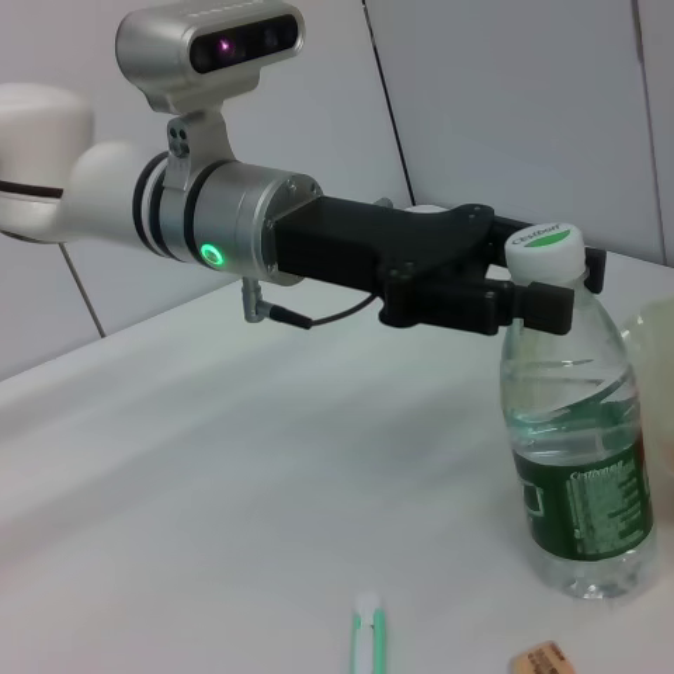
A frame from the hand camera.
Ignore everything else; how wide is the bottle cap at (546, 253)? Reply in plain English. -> Side to side, the width of the bottle cap at (546, 253) is about 0.03 m.
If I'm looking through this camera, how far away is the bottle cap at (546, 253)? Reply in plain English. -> From the lens, the bottle cap at (546, 253) is about 0.34 m away.
